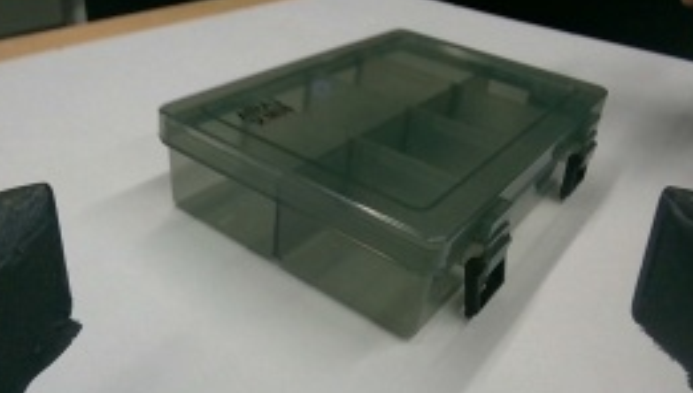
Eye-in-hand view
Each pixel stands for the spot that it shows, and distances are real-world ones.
The distance separating pixel (237, 197) and pixel (147, 357) is roughly 7.3 cm.
Taking pixel (237, 197) as the reference, pixel (327, 104) is farther away by 7.6 cm.
The 3D distance between pixel (654, 73) and pixel (261, 46) comes to 34.2 cm.
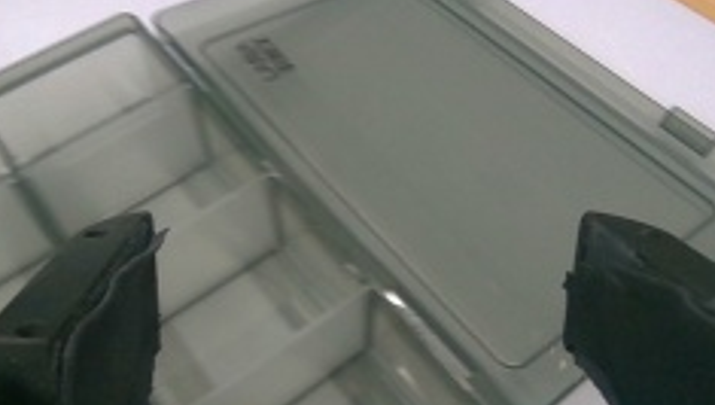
The distance separating pixel (348, 181) and pixel (28, 95) is roughly 12.1 cm.
The 3D distance between pixel (272, 98) and pixel (53, 98) comes to 8.5 cm.
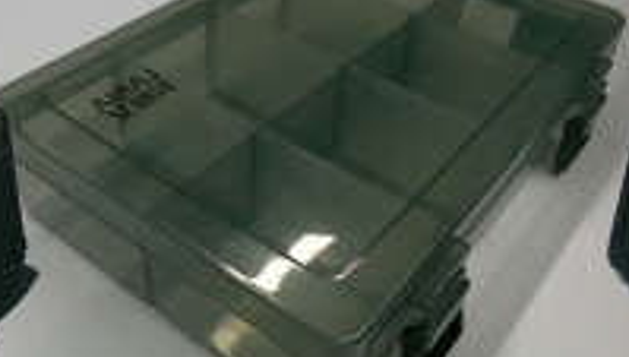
The distance separating pixel (592, 251) and pixel (488, 64) is roughly 7.6 cm.
The 3D distance between pixel (621, 314) and pixel (519, 345) comes to 3.8 cm.
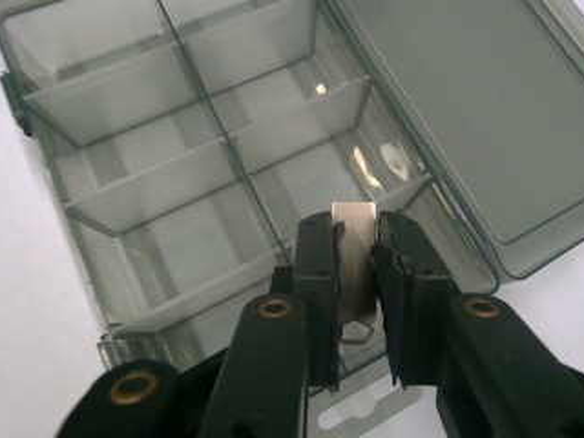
The distance separating pixel (320, 249) and pixel (533, 30) is roughly 21.9 cm.
The 3D distance between pixel (519, 145) and pixel (541, 292) comes to 7.6 cm.
